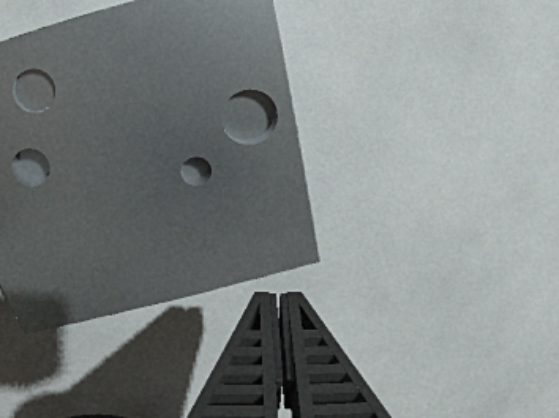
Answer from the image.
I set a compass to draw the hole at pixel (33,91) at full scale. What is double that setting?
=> about 0.5 inches
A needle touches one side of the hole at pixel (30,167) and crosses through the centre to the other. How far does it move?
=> about 0.5 inches
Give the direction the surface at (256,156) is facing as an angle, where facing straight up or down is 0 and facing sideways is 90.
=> about 0°
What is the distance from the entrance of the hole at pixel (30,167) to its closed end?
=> about 0.4 inches
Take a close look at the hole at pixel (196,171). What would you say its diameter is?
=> about 0.4 inches
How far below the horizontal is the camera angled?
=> about 63°
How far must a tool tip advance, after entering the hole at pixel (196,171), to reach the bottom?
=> about 0.3 inches
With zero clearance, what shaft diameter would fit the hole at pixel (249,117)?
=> about 0.7 inches
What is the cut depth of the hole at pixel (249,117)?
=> about 0.2 inches
